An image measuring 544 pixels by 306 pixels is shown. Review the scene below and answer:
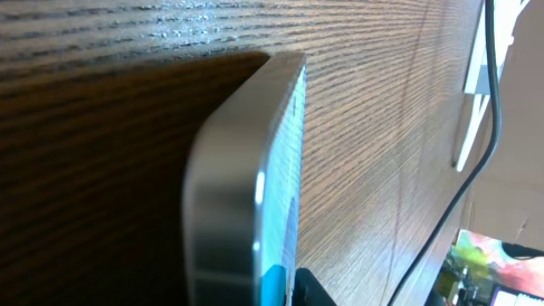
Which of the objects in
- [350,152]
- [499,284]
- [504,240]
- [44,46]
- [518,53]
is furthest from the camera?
[499,284]

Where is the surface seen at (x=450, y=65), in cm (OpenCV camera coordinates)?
(13.5, -6.6, 27.8)

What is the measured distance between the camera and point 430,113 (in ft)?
0.854

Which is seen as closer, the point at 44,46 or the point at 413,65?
the point at 44,46

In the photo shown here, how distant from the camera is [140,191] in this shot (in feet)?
0.221

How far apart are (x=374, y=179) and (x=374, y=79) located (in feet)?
0.185

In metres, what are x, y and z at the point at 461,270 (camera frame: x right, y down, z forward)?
(1.108, 0.690, 2.121)

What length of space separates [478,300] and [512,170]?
1730 mm

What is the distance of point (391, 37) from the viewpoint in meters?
0.159

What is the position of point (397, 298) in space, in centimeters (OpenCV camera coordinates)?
(11.8, 13.9, 34.3)

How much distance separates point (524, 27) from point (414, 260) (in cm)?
53.1

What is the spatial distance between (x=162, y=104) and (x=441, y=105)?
271 mm

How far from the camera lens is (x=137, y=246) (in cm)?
7.0

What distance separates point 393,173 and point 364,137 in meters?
0.067

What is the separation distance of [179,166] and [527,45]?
30.65 inches

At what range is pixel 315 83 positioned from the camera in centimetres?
11.2

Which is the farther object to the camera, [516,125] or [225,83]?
[516,125]

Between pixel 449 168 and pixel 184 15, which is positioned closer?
pixel 184 15

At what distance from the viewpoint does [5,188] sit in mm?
48

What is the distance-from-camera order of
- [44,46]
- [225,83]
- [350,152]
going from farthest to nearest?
[350,152] > [225,83] > [44,46]

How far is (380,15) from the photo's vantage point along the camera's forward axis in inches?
5.58

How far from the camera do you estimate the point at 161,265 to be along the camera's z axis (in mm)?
76

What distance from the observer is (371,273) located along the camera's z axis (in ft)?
0.762
